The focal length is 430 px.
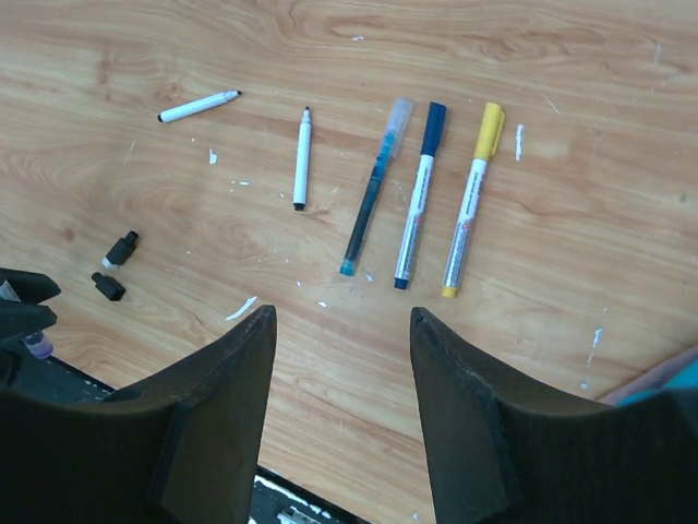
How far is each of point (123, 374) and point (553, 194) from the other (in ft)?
1.261

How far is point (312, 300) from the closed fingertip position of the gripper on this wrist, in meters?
0.187

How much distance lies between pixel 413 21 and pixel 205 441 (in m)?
0.350

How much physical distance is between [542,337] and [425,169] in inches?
5.58

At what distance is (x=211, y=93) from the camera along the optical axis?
15.09 inches

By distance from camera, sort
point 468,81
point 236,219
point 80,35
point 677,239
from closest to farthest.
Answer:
point 677,239
point 468,81
point 236,219
point 80,35

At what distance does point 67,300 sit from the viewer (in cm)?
40.7

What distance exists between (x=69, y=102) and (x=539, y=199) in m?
0.460

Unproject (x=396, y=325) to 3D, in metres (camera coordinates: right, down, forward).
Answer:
(0.037, 0.049, 0.313)

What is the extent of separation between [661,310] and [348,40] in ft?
0.991

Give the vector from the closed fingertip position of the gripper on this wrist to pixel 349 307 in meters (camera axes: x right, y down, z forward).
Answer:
(0.009, 0.017, 0.176)

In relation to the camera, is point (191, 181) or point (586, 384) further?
point (191, 181)

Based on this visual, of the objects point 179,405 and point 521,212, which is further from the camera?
point 521,212

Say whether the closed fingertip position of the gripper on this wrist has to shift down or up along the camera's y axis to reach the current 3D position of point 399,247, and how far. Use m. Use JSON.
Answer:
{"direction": "up", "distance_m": 0.029}

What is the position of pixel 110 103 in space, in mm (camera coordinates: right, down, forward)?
(-234, -155, 418)

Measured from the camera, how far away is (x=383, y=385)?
0.312 m

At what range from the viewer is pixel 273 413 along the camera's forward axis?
1.097 feet

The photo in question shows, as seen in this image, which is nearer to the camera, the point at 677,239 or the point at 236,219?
the point at 677,239

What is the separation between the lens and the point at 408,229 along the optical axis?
1.017 feet

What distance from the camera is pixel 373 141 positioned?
0.333 metres

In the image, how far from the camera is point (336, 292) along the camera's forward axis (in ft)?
1.081

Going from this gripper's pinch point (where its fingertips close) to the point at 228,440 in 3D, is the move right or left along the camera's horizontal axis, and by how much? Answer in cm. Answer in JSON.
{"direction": "left", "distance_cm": 1.8}

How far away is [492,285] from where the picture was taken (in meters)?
0.297

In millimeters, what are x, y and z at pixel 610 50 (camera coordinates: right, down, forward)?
(183, -144, 290)

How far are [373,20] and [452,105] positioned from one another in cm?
10.1

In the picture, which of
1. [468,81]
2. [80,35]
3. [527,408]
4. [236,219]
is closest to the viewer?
[527,408]

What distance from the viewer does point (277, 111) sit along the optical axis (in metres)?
0.361
